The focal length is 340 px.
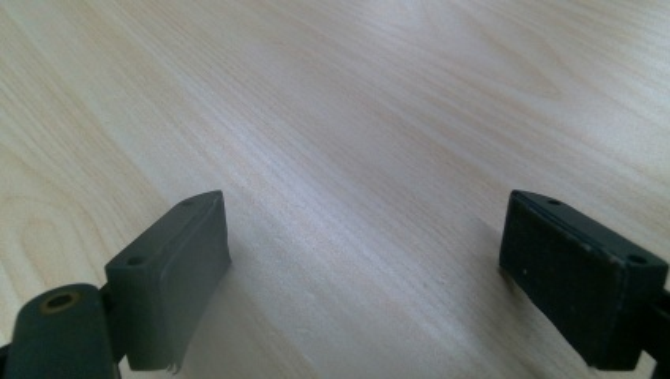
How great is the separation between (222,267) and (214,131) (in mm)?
71

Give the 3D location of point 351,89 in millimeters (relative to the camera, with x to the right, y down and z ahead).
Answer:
(8, -49, 168)

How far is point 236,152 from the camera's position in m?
0.152

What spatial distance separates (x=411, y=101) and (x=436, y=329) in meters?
0.100

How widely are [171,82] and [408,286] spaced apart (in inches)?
5.88

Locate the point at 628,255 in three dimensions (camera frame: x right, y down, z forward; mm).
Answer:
(55, 12, 64)

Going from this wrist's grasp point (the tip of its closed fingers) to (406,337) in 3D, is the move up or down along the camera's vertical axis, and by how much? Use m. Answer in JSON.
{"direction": "down", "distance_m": 0.043}

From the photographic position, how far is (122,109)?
0.166 m

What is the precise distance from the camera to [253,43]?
0.185 metres

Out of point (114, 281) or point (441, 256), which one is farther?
point (441, 256)

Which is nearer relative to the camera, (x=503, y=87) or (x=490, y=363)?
(x=490, y=363)

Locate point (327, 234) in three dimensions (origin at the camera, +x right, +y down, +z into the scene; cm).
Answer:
(-0.3, 1.8, 13.3)

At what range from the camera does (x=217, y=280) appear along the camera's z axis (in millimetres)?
97

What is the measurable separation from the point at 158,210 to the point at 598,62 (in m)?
0.219

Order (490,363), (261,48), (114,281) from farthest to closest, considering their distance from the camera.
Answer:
(261,48) > (490,363) > (114,281)

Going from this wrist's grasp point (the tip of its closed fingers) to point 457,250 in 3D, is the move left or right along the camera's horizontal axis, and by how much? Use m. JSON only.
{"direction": "right", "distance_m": 0.037}

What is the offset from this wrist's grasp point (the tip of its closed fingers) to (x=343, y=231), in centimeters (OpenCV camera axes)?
(-0.5, 1.0, 2.1)

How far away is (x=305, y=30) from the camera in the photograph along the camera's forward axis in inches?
7.45

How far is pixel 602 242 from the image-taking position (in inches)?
2.70

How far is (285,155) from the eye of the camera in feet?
0.493

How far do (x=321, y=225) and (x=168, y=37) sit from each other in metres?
0.143

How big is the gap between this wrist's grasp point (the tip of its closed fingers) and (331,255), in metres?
0.027

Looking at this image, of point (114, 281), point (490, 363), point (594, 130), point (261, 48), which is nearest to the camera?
point (114, 281)

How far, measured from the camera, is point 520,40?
0.180m

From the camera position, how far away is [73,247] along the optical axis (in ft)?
0.439

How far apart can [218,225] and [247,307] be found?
0.041m

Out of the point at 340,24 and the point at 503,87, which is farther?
the point at 340,24
